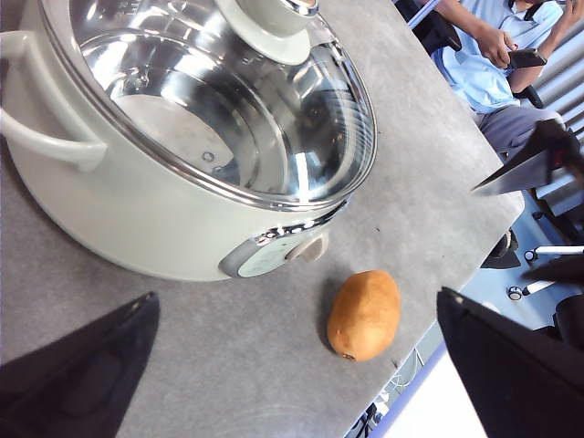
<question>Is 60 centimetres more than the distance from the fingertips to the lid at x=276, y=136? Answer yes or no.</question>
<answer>Yes.</answer>
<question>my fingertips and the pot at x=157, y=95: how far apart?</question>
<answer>32.5 centimetres.</answer>
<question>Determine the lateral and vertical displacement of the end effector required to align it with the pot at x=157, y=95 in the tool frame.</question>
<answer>Left by 13.3 centimetres, up by 4.4 centimetres.</answer>
